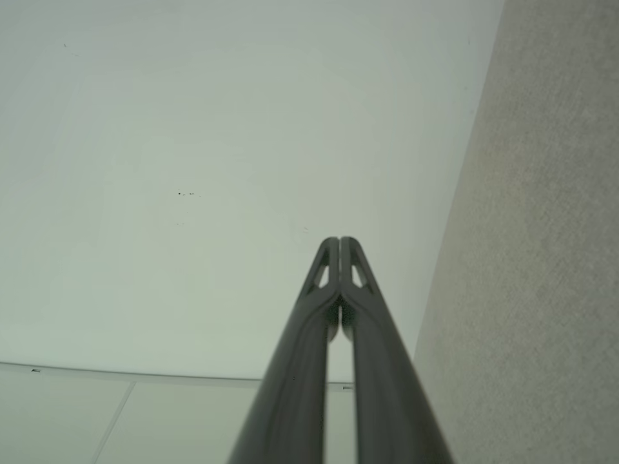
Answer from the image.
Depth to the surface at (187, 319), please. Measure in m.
The surface at (187, 319) sits about 0.877 m away.
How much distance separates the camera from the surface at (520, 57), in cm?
The surface at (520, 57) sits about 23.1 cm away.
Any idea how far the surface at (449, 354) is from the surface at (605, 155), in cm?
Around 31.0 cm.
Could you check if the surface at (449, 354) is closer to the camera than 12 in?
nope
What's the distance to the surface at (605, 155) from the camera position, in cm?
Maybe 14.7 cm.
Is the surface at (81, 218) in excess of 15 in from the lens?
yep
